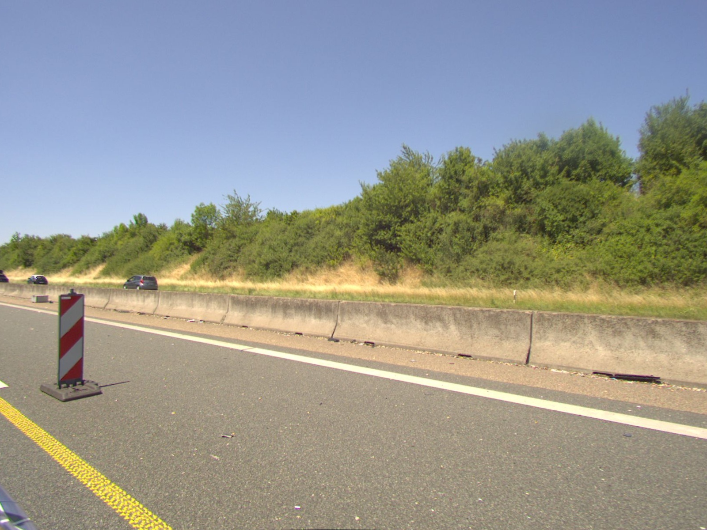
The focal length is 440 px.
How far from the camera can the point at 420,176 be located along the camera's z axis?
36849 mm

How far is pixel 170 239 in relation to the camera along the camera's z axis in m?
63.8

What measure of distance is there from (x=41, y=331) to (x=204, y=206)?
51.1 metres

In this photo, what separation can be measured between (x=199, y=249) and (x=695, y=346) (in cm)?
6196

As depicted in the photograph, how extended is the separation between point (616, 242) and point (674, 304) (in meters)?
6.74

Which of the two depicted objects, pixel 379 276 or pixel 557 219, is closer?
pixel 557 219

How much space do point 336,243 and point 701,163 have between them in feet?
87.4

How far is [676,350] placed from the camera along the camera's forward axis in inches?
228

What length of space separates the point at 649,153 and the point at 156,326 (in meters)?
32.7

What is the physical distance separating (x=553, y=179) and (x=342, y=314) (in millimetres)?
27540

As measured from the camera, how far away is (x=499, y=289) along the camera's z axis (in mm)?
27293

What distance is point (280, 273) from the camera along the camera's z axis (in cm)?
4184

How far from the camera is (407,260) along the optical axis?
1430 inches

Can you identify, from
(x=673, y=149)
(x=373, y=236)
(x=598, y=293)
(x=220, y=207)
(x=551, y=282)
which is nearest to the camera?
(x=598, y=293)

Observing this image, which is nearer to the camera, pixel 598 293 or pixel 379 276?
pixel 598 293

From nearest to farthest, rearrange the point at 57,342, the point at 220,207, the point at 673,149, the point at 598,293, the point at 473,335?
the point at 473,335
the point at 57,342
the point at 598,293
the point at 673,149
the point at 220,207

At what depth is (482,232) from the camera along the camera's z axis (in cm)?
3264

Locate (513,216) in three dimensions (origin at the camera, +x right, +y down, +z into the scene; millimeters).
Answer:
(11413, -3358, 32119)

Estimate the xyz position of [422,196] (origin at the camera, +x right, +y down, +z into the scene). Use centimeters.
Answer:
(623, -602, 4032)

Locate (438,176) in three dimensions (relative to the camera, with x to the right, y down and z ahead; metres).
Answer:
(8.18, -8.33, 43.28)

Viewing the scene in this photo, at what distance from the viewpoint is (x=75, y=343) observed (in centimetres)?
882

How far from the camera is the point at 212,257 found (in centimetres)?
5157

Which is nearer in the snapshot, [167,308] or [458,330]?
[458,330]
